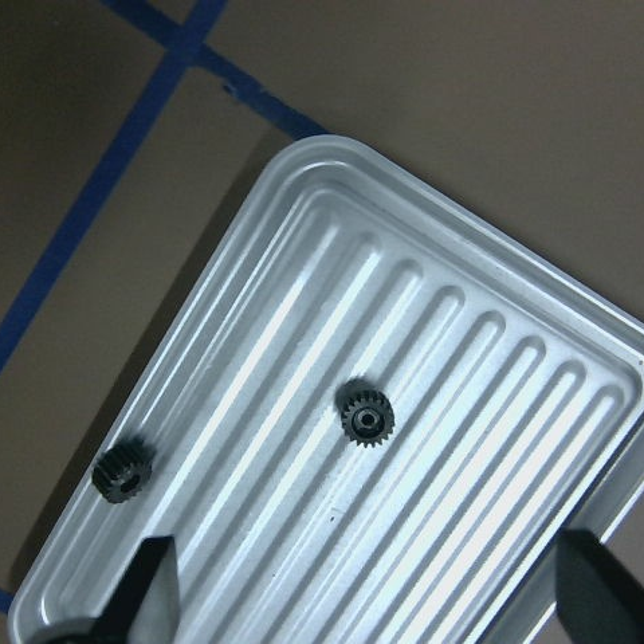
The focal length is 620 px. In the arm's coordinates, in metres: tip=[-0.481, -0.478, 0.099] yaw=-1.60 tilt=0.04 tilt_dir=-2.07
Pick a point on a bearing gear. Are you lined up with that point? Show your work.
Bearing gear: at (365, 412)
Spot straight below the gripper: (337, 429)
Gap right in the picture ≈ 0.011 m
Gap up in the picture ≈ 0.009 m
Picture right, in the arm's axes = (cos(yaw), sin(yaw)) = (cos(-1.60), sin(-1.60)) = (-0.029, -1.000)
Picture up, in the arm's axes = (-sin(yaw), cos(yaw)) = (1.000, -0.029)
Move = gap right × picture right + gap up × picture up = 0.011 × (-0.029, -1.000) + 0.009 × (1.000, -0.029) = (0.009, -0.011) m
New position = tip + move = (-0.481, -0.478) + (0.009, -0.011) = (-0.472, -0.489) m
Length of the move = √(0.009² + (-0.011)²) = 0.014 m
Lined up (within 0.02 m)? 0.014 < 0.02, so yes
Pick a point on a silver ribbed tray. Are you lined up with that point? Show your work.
Silver ribbed tray: at (542, 405)
Spot straight below the gripper: (337, 429)
Gap right in the picture ≈ 0.086 m
Gap up in the picture ≈ 0.008 m
Picture right, in the arm's axes = (cos(yaw), sin(yaw)) = (cos(-1.60), sin(-1.60)) = (-0.029, -1.000)
Picture up, in the arm's axes = (-sin(yaw), cos(yaw)) = (1.000, -0.029)
Move = gap right × picture right + gap up × picture up = 0.086 × (-0.029, -1.000) + 0.008 × (1.000, -0.029) = (0.006, -0.086) m
New position = tip + move = (-0.481, -0.478) + (0.006, -0.086) = (-0.475, -0.564) m
Length of the move = √(0.006² + (-0.086)²) = 0.086 m
Lined up (within 0.02 m)? 0.086 ≥ 0.02, so no
